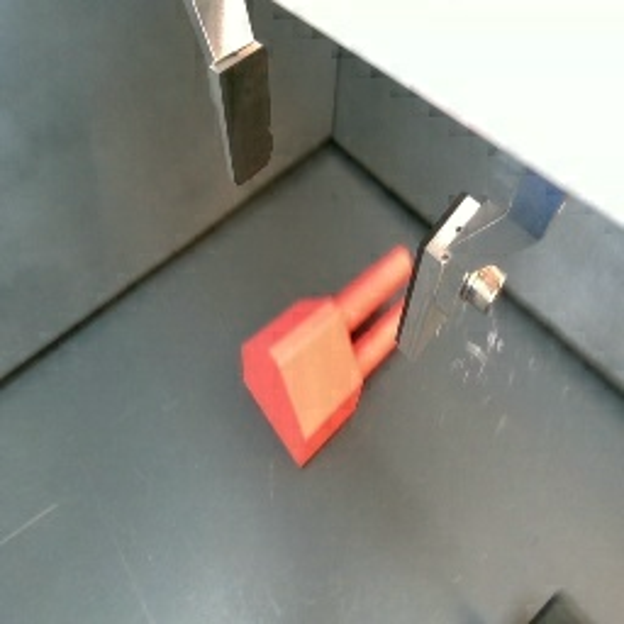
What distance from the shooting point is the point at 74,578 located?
180 millimetres

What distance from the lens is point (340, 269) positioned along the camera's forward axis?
0.888ft

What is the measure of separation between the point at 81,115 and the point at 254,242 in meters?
0.123

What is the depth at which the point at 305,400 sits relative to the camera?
182mm

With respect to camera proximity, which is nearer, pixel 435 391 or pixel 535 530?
pixel 535 530

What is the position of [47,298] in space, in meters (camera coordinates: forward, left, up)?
(0.227, 0.155, 0.006)

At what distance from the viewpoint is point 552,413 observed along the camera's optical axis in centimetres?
22.4

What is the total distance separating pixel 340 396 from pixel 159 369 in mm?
114

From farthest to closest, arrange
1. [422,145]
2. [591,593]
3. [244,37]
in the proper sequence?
1. [422,145]
2. [591,593]
3. [244,37]

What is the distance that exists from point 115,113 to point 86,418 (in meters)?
0.142

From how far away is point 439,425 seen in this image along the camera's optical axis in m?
0.219

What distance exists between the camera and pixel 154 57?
24.7cm

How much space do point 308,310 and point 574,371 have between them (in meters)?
0.175

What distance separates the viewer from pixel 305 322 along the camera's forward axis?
18.7 cm

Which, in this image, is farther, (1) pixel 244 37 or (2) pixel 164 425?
(2) pixel 164 425

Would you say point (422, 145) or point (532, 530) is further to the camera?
point (422, 145)

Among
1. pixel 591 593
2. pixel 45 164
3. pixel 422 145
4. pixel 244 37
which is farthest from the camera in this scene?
pixel 422 145

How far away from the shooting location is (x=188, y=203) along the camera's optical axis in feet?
0.876

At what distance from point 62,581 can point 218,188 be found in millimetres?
198

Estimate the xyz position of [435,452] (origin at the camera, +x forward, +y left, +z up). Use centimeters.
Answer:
(21.2, -7.3, -5.9)

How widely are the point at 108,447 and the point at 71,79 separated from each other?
0.540ft

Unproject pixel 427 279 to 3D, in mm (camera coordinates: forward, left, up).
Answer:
(109, -35, 7)

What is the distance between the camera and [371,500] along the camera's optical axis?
199 millimetres
